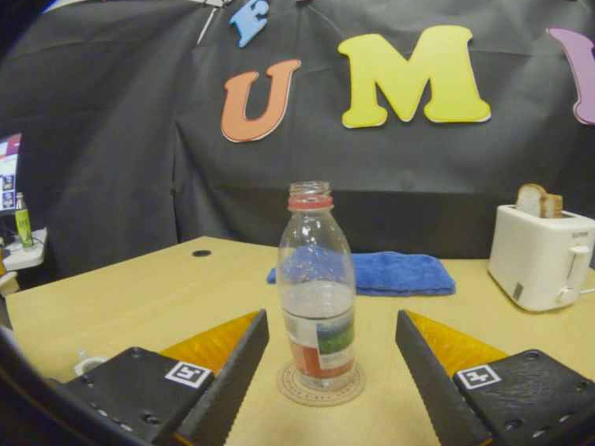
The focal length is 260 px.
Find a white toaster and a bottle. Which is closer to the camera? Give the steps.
White toaster: pixel (543, 247), depth: about 28.0 cm
Bottle: pixel (314, 272), depth: about 16.6 cm
Depths: 16.6 < 28.0
Closer: bottle
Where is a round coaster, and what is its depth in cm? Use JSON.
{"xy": [329, 401], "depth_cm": 18.3}
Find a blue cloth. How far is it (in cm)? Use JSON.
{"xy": [392, 274], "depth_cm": 43.7}
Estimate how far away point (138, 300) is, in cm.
34.1
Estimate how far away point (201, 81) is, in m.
0.72
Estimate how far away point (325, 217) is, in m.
0.18
